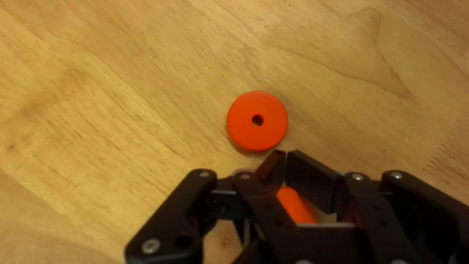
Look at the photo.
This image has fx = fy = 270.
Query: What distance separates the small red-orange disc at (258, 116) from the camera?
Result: 16.1 cm.
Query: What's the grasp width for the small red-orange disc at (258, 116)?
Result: 3.6 cm.
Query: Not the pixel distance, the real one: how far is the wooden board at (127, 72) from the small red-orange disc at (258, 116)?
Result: 8.6 cm.
